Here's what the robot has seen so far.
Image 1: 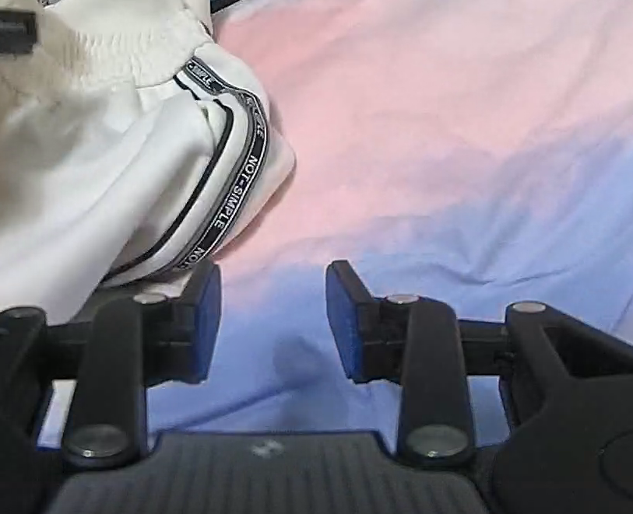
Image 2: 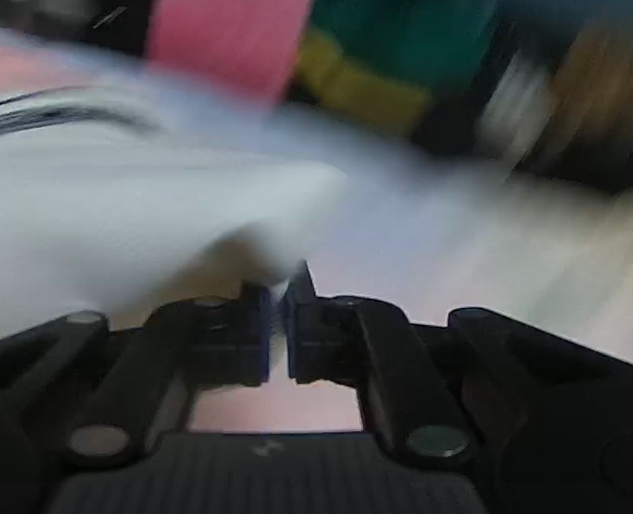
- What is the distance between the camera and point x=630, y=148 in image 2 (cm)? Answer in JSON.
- {"answer_cm": 108.8}
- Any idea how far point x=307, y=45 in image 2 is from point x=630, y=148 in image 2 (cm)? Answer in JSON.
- {"answer_cm": 70.8}
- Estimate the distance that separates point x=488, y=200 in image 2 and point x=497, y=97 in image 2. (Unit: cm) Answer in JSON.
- {"answer_cm": 82.1}
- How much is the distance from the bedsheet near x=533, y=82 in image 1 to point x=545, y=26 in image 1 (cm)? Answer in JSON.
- {"answer_cm": 6.7}
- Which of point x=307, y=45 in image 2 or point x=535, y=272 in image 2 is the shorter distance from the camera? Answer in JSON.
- {"answer": "point x=535, y=272 in image 2"}
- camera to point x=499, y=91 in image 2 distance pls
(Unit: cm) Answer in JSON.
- {"answer_cm": 123.4}
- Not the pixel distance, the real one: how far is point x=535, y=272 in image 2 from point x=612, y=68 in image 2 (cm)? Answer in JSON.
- {"answer_cm": 121.4}
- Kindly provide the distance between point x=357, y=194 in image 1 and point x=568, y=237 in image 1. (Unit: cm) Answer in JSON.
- {"answer_cm": 11.3}
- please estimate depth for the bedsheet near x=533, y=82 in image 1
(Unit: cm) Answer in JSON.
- {"answer_cm": 31.0}
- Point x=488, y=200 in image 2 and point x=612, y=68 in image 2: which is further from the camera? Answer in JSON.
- {"answer": "point x=612, y=68 in image 2"}
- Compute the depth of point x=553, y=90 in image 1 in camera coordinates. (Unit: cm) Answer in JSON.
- {"answer_cm": 29.9}
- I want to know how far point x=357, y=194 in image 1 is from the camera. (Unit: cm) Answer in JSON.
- {"answer_cm": 30.1}
